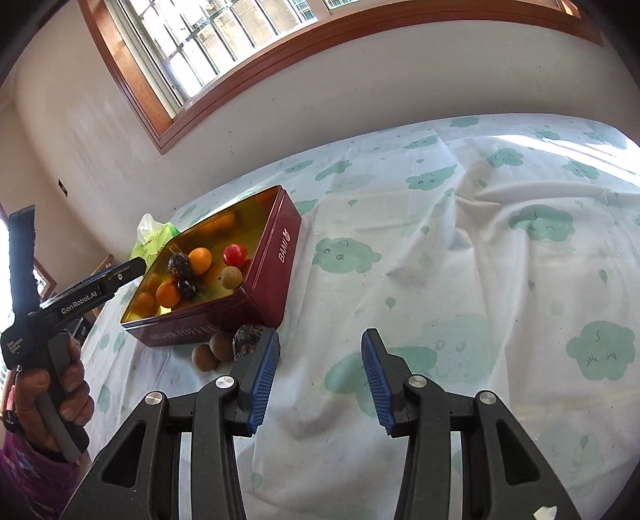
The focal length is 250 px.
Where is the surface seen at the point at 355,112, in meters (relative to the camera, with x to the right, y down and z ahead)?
(0.090, -0.394, 0.511)

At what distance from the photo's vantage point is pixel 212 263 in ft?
1.095

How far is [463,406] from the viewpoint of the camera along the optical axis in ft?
0.211

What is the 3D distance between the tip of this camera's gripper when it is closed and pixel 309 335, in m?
0.050

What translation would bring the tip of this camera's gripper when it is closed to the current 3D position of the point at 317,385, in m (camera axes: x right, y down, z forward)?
(-0.002, 0.036, 0.016)

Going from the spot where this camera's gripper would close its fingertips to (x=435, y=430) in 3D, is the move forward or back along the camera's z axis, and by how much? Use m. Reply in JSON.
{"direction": "back", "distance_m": 0.077}

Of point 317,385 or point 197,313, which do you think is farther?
point 197,313

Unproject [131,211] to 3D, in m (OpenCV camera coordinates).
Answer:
(-1.175, -0.384, 1.174)

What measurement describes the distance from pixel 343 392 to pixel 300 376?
1.29 inches

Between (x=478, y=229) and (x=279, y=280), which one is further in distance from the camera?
(x=279, y=280)

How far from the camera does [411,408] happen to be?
0.067 m

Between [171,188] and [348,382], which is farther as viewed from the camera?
[171,188]

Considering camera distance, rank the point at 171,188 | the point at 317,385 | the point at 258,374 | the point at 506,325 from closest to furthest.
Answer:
the point at 258,374, the point at 506,325, the point at 317,385, the point at 171,188

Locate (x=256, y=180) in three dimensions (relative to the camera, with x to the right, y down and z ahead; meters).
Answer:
(-0.145, -0.212, 0.528)

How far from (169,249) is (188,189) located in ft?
2.275

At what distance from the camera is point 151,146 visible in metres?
0.750

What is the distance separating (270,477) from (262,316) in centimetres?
12.1

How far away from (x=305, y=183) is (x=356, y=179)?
101mm

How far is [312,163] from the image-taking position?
447mm

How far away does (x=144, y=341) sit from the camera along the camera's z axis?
0.256 m

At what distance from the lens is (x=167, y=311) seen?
0.303m

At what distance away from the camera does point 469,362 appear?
0.115 m

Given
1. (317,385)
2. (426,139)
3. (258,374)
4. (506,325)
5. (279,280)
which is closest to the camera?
(258,374)

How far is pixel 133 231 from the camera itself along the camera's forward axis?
1.355 meters

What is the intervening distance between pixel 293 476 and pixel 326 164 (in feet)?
1.438

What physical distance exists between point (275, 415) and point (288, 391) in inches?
0.74

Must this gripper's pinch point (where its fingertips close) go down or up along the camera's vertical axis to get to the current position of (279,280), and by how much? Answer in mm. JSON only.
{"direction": "up", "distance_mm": 29}
